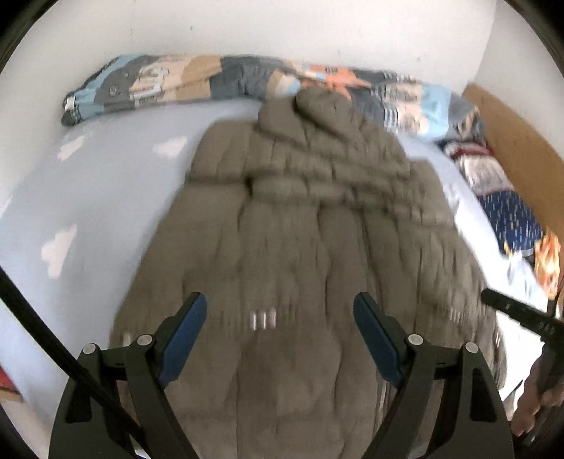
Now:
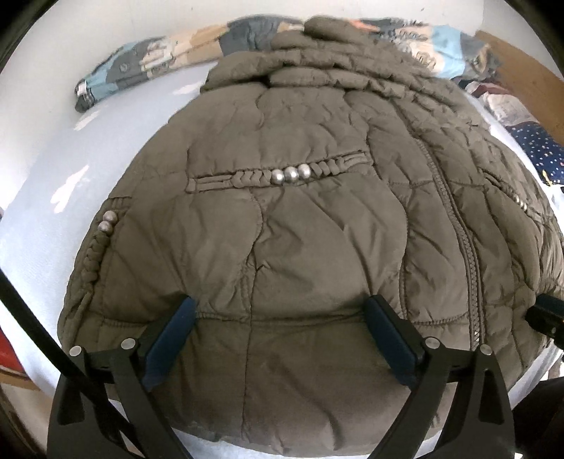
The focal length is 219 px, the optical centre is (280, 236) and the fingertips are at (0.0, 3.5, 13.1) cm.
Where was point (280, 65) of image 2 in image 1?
[264, 172]
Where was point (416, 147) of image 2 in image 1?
[365, 287]
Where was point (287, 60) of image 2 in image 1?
[271, 169]
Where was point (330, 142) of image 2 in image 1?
[294, 292]
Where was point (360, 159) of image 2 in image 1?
[315, 310]
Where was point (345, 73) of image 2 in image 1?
[324, 187]
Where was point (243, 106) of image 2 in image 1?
[226, 234]
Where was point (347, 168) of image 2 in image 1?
[304, 318]
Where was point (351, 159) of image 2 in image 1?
[308, 310]
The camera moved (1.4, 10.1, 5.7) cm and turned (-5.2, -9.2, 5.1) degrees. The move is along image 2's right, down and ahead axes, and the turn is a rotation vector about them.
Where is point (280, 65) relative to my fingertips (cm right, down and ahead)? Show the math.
In image 1: (264, 172)
Lens distortion: too large to triangulate
Depth: about 20.9 cm
Right of the camera: about 0.1 cm
Down from the camera: about -21.2 cm
Offset = (right, down, depth) - fingertips = (0.1, -21.2, 20.9) - (0.0, 3.5, 13.1) = (0.1, -24.7, 7.8) cm
Would the fingertips close on that exact spot? no
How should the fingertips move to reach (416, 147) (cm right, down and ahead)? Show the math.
In image 1: (365, 287)
Lens distortion: too large to triangulate
Depth: about 14.7 cm
Right of the camera: about 11.5 cm
Down from the camera: about -7.6 cm
Offset = (right, down, depth) - fingertips = (11.5, -7.6, 14.7) - (0.0, 3.5, 13.1) = (11.5, -11.1, 1.6) cm
Would the fingertips close on that exact spot? no
